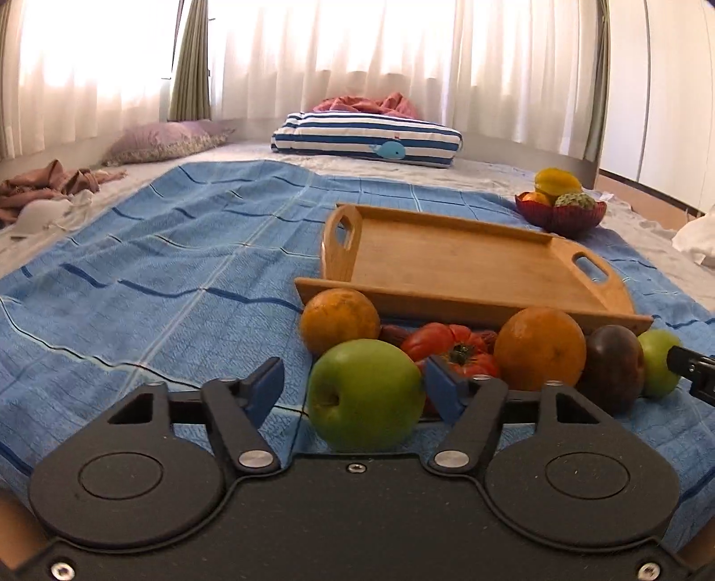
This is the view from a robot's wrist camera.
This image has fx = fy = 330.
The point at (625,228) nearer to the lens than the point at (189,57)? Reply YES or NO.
YES.
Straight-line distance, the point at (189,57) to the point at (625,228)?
About 2.01 meters.
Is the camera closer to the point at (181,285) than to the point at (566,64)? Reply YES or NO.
YES.
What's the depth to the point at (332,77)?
About 1.52 meters.
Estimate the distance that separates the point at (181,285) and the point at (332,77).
About 1.64 meters.
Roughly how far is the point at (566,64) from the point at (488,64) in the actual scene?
About 0.50 meters.
